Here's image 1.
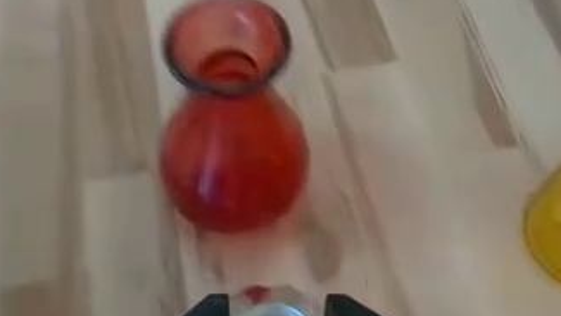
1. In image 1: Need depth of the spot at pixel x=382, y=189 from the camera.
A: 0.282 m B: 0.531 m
A: 0.282 m
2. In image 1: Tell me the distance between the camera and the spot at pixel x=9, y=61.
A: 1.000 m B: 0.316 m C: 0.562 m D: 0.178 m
B: 0.316 m
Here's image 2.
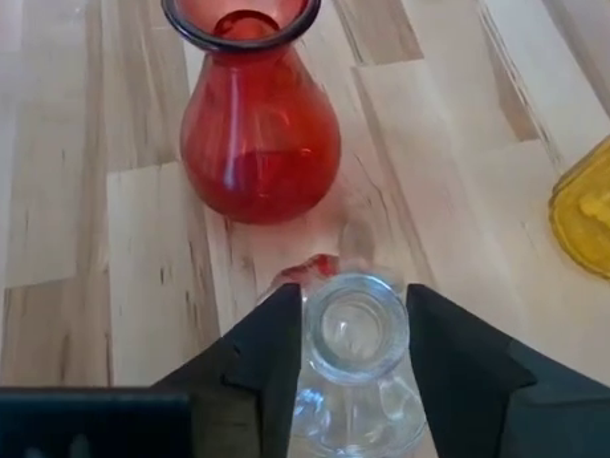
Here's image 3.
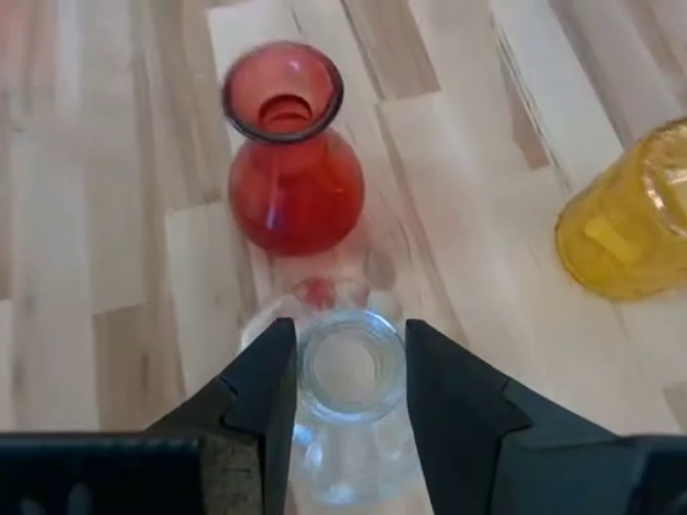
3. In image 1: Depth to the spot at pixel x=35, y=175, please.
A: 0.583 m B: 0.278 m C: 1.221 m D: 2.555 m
B: 0.278 m
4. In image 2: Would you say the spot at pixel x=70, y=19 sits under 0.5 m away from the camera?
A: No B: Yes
B: Yes
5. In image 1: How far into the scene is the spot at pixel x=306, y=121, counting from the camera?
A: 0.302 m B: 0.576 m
A: 0.302 m
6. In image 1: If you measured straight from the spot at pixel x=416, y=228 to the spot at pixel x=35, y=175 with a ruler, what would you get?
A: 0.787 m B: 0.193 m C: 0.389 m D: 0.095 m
B: 0.193 m
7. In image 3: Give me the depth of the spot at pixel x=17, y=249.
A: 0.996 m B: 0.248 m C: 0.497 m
B: 0.248 m
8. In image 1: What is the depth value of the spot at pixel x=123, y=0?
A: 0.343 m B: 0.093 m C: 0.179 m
A: 0.343 m
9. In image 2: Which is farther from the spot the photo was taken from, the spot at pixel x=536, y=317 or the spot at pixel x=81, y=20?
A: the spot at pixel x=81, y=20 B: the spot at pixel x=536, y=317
A: the spot at pixel x=81, y=20
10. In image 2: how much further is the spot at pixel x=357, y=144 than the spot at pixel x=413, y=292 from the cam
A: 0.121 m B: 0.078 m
A: 0.121 m
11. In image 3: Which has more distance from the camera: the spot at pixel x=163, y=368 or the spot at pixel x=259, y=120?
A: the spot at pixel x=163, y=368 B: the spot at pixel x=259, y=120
A: the spot at pixel x=163, y=368
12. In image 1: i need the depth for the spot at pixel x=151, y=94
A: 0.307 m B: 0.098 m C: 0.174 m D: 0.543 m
A: 0.307 m
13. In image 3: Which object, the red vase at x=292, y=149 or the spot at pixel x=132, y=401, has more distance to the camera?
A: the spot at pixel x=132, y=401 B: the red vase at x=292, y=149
A: the spot at pixel x=132, y=401
